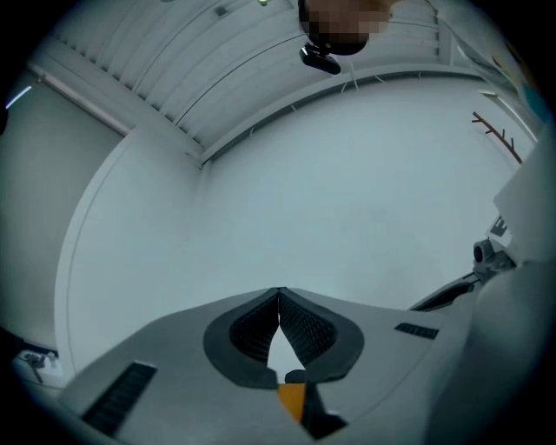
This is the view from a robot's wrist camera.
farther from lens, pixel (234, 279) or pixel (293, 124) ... pixel (293, 124)
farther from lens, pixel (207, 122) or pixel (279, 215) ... pixel (207, 122)
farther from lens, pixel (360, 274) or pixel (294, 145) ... pixel (294, 145)
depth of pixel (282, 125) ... 135.3 cm
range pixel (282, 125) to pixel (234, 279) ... 168.5 cm
